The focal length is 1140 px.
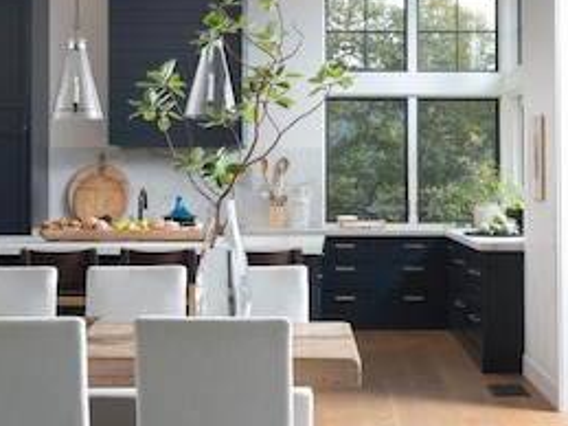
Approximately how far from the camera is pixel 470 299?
7456mm

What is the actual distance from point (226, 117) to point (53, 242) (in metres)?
3.85

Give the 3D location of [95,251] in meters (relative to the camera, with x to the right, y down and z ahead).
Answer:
(-1.00, 0.20, 6.02)

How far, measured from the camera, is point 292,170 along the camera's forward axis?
30.0 ft

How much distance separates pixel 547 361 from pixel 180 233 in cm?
242

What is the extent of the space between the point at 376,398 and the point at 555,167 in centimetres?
153

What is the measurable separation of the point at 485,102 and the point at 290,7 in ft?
5.76

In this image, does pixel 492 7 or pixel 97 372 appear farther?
pixel 492 7

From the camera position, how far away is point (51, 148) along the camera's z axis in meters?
9.12

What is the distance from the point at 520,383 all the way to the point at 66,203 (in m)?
4.17

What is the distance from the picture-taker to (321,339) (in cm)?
357

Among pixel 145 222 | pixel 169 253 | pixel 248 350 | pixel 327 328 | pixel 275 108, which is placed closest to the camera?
pixel 248 350

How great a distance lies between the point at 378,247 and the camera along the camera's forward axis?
861cm

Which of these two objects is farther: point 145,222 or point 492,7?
point 492,7

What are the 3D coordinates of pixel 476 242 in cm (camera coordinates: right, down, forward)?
(116, 18, 689)

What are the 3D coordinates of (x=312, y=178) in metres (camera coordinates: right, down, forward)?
(0.23, -0.27, 9.16)

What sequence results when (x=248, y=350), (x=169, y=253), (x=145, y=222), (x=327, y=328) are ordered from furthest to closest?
1. (x=145, y=222)
2. (x=169, y=253)
3. (x=327, y=328)
4. (x=248, y=350)

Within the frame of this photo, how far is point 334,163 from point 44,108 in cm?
236

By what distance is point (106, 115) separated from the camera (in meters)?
8.80

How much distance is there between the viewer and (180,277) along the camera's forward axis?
4.52 metres

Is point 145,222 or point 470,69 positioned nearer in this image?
point 145,222

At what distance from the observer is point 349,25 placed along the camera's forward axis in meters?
9.23

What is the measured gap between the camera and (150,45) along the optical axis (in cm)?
862
